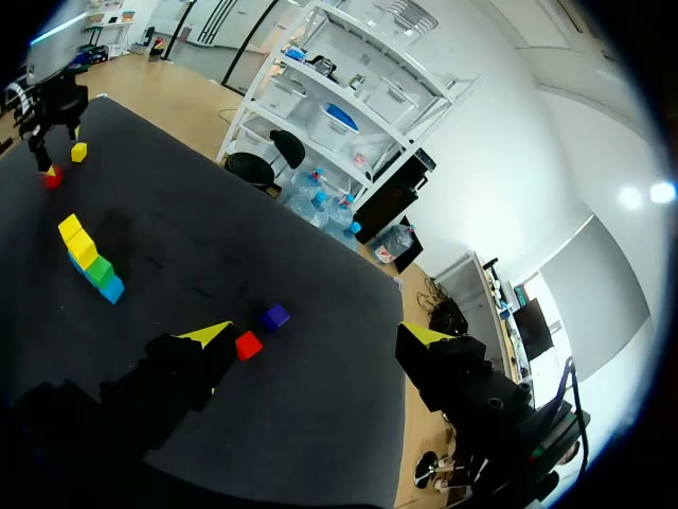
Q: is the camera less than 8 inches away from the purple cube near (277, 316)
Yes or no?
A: No.
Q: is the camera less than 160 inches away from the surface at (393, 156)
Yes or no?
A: Yes.
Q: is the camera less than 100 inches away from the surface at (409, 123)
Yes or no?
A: Yes.
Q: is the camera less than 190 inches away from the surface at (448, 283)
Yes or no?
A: Yes.
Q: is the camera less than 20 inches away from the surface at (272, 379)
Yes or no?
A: Yes.
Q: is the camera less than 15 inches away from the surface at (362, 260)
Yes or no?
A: No.
